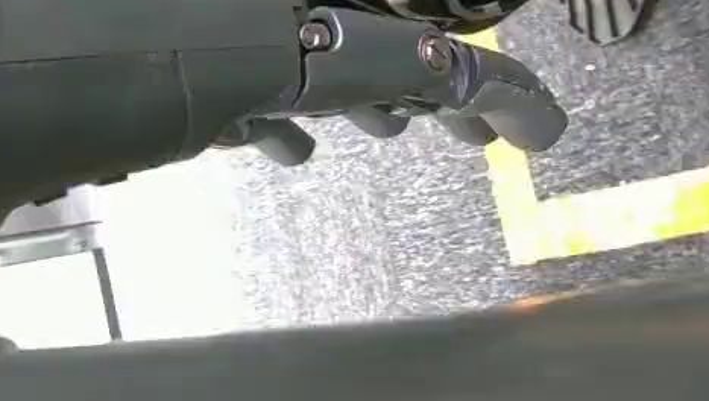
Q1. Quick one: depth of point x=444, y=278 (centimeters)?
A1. 104.1 centimeters

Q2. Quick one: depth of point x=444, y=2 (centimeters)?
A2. 32.2 centimeters

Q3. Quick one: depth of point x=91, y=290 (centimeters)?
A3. 252.7 centimeters

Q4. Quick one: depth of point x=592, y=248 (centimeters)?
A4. 80.0 centimeters

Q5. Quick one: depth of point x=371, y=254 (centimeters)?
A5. 119.2 centimeters

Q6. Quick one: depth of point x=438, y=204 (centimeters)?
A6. 100.9 centimeters

